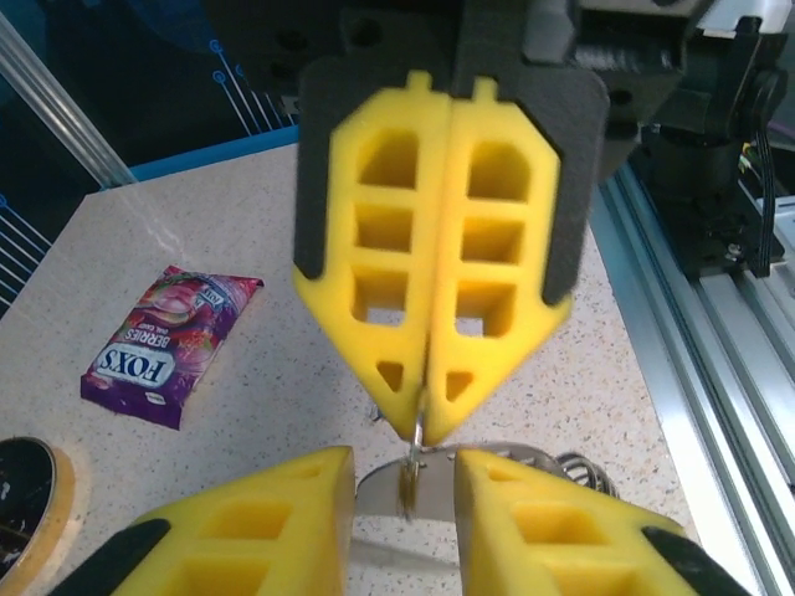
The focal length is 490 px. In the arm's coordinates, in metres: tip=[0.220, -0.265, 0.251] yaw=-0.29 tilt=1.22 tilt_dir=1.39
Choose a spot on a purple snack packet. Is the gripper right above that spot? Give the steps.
Purple snack packet: pixel (144, 373)
Where the gripper would land: (404, 474)
Gap right in the picture ≈ -0.304 m
Gap up in the picture ≈ 0.200 m
Picture right, in the arm's axes = (cos(yaw), sin(yaw)) = (cos(-0.29), sin(-0.29)) = (0.958, -0.286)
Picture up, in the arm's axes = (-sin(yaw), cos(yaw)) = (0.286, 0.958)
Move = gap right × picture right + gap up × picture up = -0.304 × (0.958, -0.286) + 0.200 × (0.286, 0.958) = (-0.234, 0.279) m
New position = tip + move = (0.220, -0.265) + (-0.234, 0.279) = (-0.014, 0.014) m
Distance to move = √((-0.234)² + 0.279²) = 0.364 m
Lined up (within 0.02 m)? 0.364 ≥ 0.02, so no
